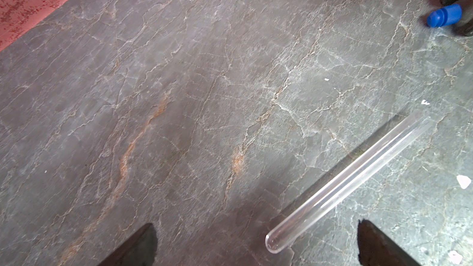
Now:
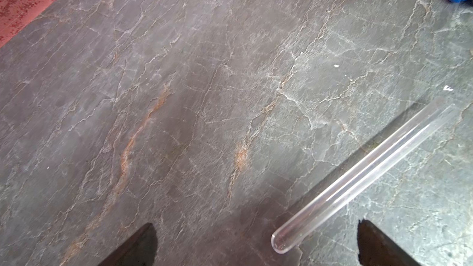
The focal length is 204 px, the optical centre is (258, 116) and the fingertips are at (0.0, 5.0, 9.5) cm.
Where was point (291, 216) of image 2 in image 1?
[283, 219]
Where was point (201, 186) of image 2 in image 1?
[198, 190]
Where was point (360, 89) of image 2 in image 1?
[348, 101]
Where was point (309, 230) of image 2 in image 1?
[300, 231]
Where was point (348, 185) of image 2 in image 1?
[336, 190]
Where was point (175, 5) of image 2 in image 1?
[177, 18]
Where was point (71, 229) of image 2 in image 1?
[68, 232]
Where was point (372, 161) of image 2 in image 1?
[358, 168]
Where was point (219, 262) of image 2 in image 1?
[215, 263]
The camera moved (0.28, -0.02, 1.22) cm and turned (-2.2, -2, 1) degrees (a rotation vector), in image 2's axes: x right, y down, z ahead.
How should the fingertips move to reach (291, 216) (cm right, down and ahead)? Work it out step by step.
Match in image 1: (283, 219)
Lens distortion: small
Without the rotation = (283, 219) rotated by (2.2, 2, -1) degrees = (291, 209)
Disparity in y = 209 − 216 = -7 px, too small to triangulate
Depth ≈ 14.9 cm
Right of the camera ≈ 2.4 cm
Down from the camera ≈ 6.9 cm
From the fingertips = (right, down, depth) − fingertips = (2.4, 6.9, 14.9) − (0.0, 5.0, 9.5) = (2.4, 1.9, 5.4) cm
If I closed now, would that point be between the fingertips? no
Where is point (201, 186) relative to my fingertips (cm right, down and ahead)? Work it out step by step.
Match in image 1: (198, 190)
Lens distortion: small
Without the rotation = (198, 190) rotated by (2.2, 2, -1) degrees = (208, 182)
Disparity in x = 208 − 201 = 7 px, too small to triangulate
Depth ≈ 16.9 cm
Right of the camera ≈ -4.7 cm
Down from the camera ≈ 5.4 cm
From the fingertips = (right, down, depth) − fingertips = (-4.7, 5.4, 16.9) − (0.0, 5.0, 9.5) = (-4.7, 0.4, 7.4) cm
If I closed now, would that point be between the fingertips? no
